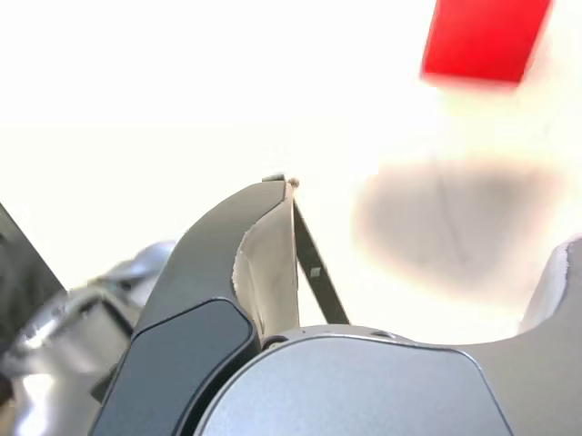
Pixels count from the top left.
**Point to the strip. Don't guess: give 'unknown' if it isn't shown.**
column 314, row 267

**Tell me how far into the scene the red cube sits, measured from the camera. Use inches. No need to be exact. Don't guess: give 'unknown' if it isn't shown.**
Maybe 6 inches.

